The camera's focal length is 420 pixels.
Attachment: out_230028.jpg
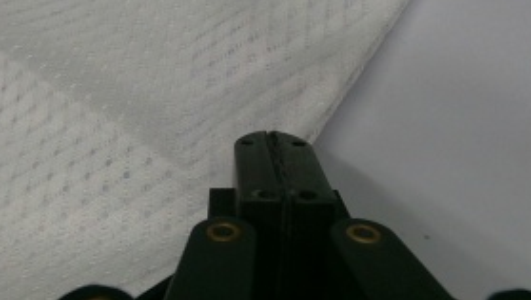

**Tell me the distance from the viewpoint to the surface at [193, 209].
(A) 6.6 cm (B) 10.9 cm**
(B) 10.9 cm

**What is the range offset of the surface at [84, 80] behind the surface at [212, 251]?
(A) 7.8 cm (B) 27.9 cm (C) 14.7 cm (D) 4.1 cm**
(A) 7.8 cm

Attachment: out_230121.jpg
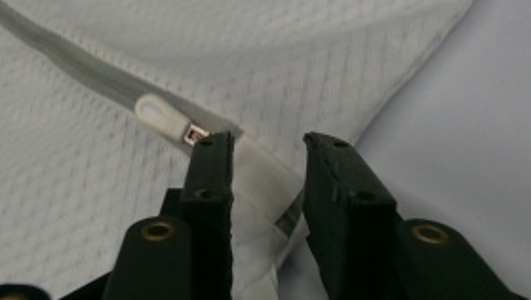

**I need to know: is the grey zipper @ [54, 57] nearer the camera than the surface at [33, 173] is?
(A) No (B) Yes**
(A) No

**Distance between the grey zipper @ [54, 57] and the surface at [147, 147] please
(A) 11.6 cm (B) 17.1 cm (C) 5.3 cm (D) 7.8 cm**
(D) 7.8 cm

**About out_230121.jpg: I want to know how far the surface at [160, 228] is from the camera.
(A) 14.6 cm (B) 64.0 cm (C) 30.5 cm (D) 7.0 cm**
(D) 7.0 cm

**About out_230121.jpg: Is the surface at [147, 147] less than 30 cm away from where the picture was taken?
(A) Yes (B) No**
(A) Yes

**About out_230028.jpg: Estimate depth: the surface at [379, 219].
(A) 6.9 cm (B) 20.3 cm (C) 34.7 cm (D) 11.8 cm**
(D) 11.8 cm

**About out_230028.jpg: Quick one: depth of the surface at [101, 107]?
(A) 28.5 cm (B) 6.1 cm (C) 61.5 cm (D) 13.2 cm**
(D) 13.2 cm

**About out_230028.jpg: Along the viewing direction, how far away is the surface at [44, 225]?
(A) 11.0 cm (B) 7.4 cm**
(A) 11.0 cm

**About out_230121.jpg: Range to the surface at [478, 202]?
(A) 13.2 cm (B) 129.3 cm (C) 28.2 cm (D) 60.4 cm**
(A) 13.2 cm

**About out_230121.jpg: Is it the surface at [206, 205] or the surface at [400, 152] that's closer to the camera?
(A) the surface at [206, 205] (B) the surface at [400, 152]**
(A) the surface at [206, 205]

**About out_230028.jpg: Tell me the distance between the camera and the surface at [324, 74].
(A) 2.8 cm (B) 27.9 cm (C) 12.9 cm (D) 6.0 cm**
(C) 12.9 cm

